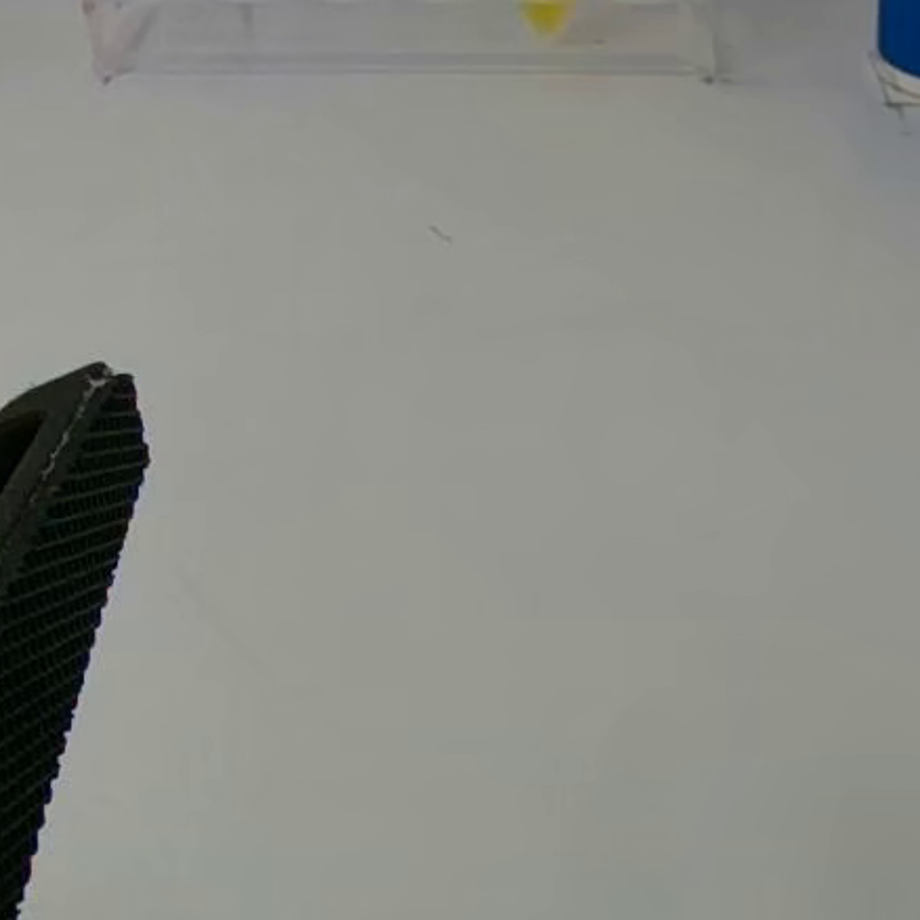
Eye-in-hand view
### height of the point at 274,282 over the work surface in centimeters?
Its height is 0.0cm.

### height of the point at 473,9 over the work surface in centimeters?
It's 1.8cm up.

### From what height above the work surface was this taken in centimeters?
The camera is at 21.6cm.

